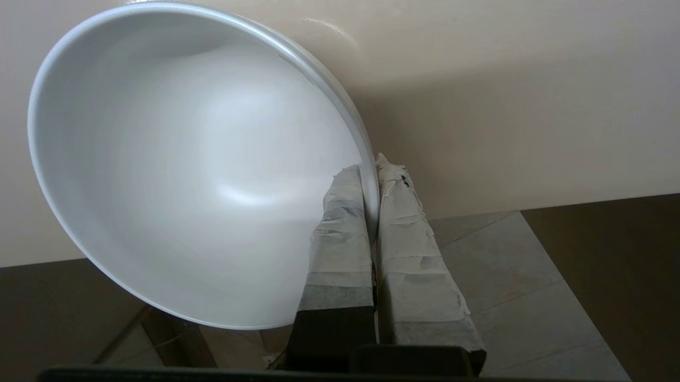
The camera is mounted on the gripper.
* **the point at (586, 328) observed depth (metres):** 1.31
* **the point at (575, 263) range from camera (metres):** 0.54
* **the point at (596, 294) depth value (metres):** 0.49
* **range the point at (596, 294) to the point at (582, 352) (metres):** 1.16
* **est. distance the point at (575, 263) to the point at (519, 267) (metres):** 0.75
